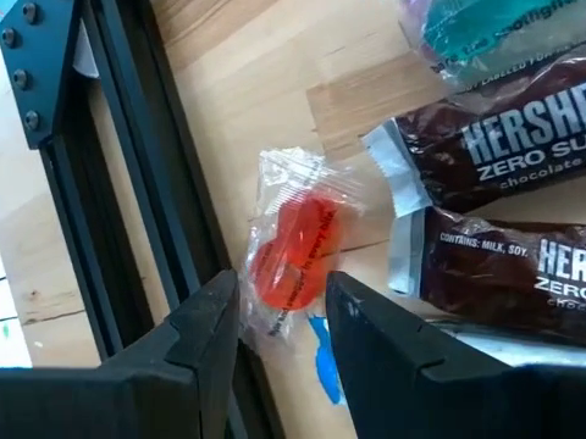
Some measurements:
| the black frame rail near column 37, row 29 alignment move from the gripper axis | Left by 10.3 cm; up by 7.6 cm. |
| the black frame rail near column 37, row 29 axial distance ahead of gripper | 9.1 cm. |
